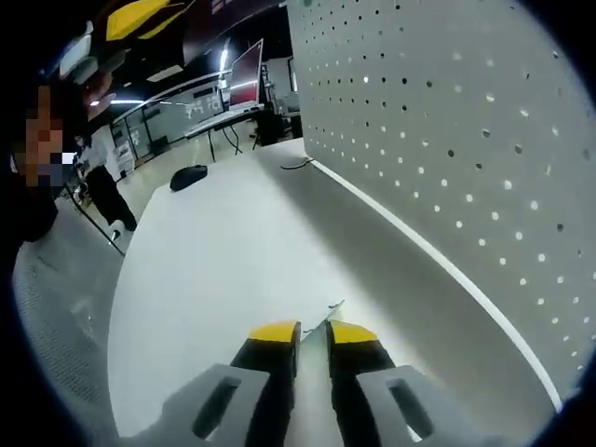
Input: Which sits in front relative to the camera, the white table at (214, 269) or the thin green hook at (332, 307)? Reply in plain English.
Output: Of the white table at (214, 269) and the thin green hook at (332, 307), the camera is closer to the thin green hook.
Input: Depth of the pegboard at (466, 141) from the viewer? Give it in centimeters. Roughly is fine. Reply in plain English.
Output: The pegboard at (466, 141) is at a depth of 9 cm.
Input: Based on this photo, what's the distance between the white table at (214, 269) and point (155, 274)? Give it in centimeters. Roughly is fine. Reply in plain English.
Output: The white table at (214, 269) and point (155, 274) are 9 cm apart.
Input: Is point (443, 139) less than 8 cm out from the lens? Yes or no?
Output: no
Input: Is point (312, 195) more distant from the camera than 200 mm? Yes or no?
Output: yes
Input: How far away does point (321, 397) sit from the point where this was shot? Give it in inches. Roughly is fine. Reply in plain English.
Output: Point (321, 397) has a depth from the camera of 4 in.
